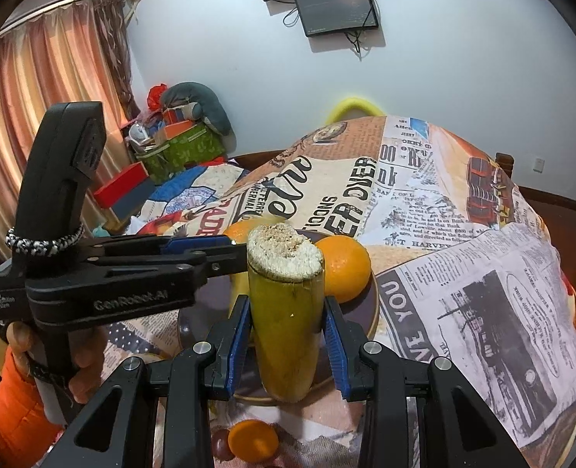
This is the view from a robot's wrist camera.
What depth does the camera see the spot at (461, 218) at, in centimeters? Round it.
About 26 centimetres.
Estimate the distance from the camera to the spot at (289, 109). I need it in centimeters. Round it.
About 137 centimetres.
the spot at (304, 110) further from lens than the spot at (383, 130)
Return a boolean.
True
If I'm looking through this camera, how far away is the spot at (480, 193), in centimeters? Round it.
About 30 centimetres.
Length of the straight line joining the spot at (480, 193) and the spot at (304, 110), in centimeters? Round it.
About 127 centimetres.
